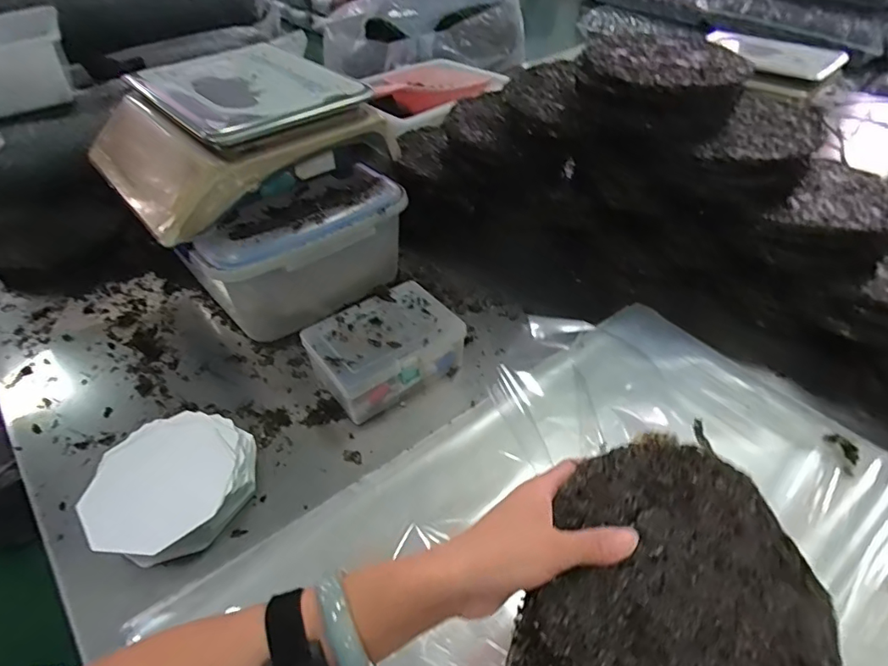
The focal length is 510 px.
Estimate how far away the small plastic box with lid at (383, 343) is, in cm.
67.2
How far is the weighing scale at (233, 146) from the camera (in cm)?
73.1
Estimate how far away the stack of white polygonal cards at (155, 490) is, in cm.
54.3
